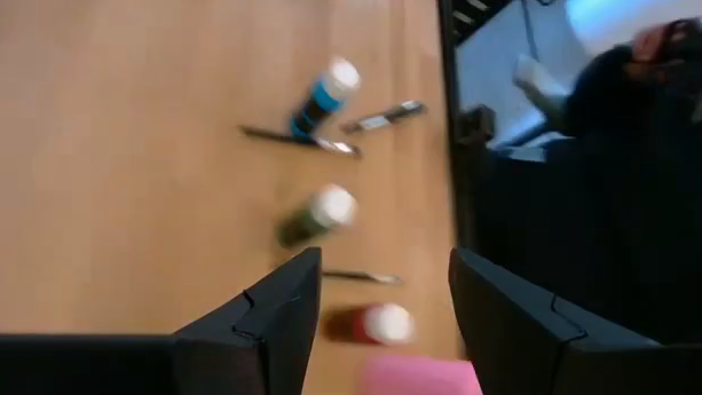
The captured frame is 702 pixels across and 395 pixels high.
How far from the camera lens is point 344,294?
1.217 ft

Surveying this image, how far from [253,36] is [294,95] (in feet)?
0.26

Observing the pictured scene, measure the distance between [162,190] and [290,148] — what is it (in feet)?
0.43

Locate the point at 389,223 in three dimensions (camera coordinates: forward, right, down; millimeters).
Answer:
(425, 44, 30)

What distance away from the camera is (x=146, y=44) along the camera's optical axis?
34.2 cm

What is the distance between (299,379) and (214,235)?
0.869 feet

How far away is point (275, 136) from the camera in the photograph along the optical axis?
381 mm

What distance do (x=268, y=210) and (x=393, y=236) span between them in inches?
5.81

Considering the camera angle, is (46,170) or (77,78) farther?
(77,78)

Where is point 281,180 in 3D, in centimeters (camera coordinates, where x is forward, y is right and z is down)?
(37.3, -7.0, -1.7)

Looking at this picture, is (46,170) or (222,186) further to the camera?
(222,186)

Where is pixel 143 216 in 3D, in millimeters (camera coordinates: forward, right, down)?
(300, -169, 16)

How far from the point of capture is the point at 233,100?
1.216 ft

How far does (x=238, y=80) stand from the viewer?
38.0 centimetres

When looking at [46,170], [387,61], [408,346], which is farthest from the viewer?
[387,61]

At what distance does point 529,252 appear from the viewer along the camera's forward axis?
18.73 inches

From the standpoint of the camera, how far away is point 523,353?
6.8cm

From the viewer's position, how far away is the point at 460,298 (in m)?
0.10

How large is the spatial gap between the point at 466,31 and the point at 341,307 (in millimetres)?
748

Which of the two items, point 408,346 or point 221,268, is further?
point 408,346

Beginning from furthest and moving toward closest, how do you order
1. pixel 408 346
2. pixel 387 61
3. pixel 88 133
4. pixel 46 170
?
pixel 387 61 > pixel 408 346 > pixel 88 133 > pixel 46 170

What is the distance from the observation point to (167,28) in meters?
0.36

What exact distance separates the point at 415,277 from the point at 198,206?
0.798 ft
